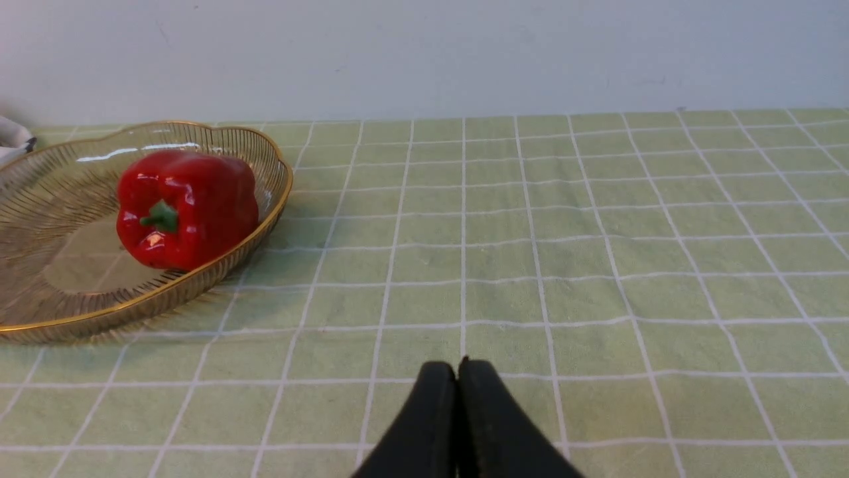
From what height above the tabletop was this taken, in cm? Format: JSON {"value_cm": 24.8}
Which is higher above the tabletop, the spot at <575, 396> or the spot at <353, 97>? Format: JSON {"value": "spot at <353, 97>"}
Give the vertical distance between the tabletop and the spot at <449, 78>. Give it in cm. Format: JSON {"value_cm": 4.0}
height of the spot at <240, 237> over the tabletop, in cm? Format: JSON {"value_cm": 2.4}
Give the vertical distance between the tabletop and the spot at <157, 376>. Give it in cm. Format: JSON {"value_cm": 0.0}
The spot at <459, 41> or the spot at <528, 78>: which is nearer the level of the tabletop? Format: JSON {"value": "spot at <528, 78>"}
